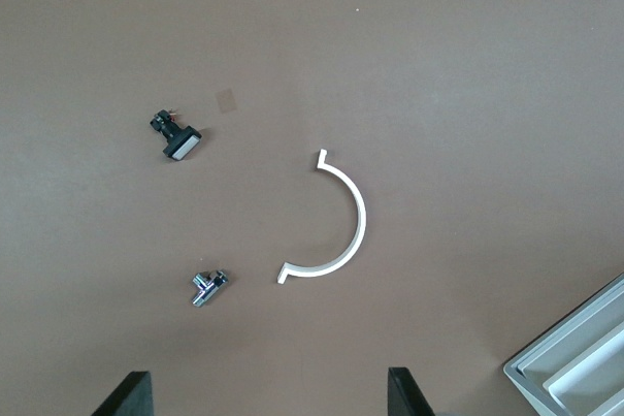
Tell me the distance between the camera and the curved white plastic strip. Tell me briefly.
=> Roughly 56.0 centimetres.
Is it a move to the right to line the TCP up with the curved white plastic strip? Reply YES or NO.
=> YES.
